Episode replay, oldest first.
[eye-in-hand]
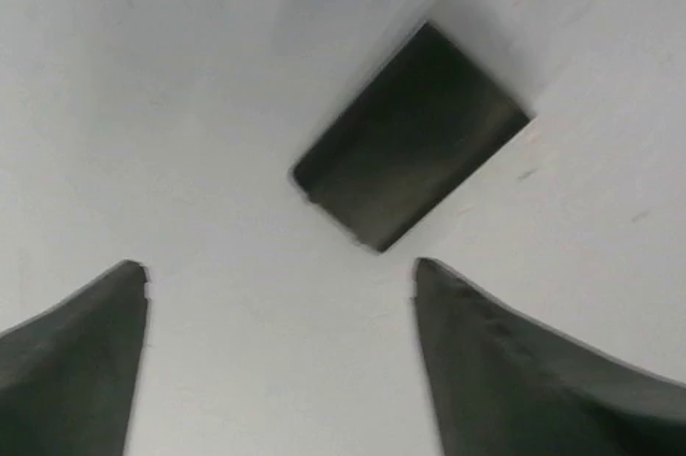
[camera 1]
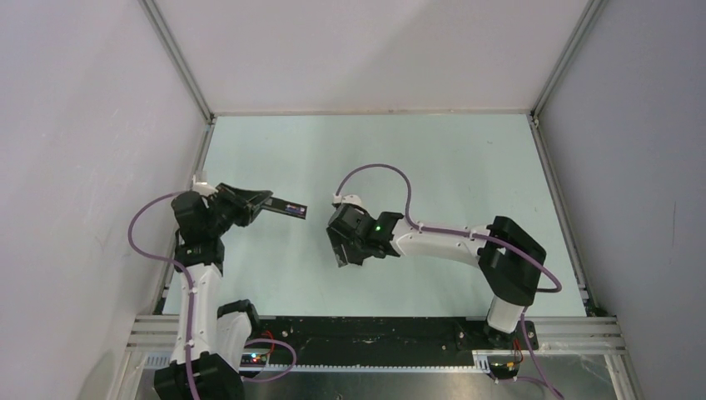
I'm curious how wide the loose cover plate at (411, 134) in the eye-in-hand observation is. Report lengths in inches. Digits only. 1.5
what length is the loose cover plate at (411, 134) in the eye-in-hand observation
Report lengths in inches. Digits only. 2.4
